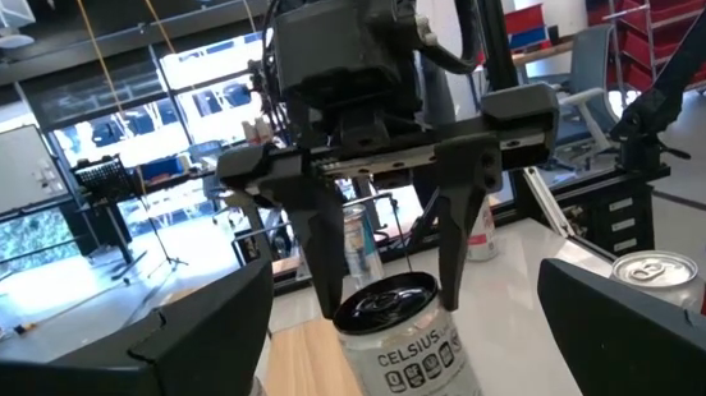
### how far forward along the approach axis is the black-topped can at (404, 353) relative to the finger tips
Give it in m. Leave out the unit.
0.057

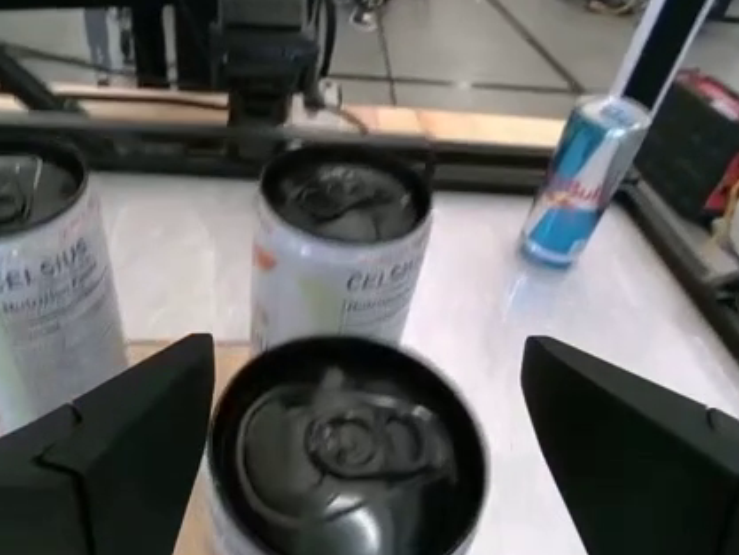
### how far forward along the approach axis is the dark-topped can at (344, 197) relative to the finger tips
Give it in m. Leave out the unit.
0.080

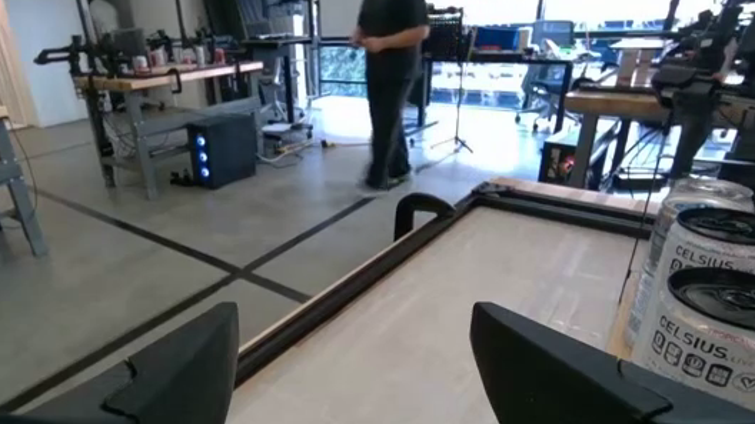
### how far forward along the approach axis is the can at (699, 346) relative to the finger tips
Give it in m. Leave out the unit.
0.080

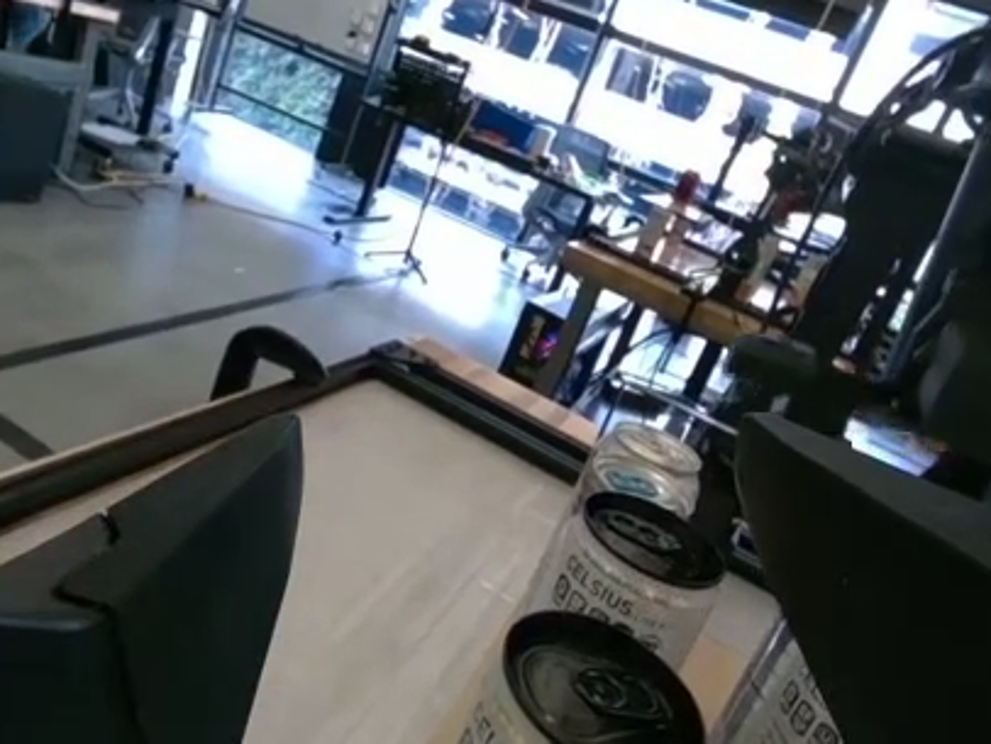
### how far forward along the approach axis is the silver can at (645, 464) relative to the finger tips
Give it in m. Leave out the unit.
0.271

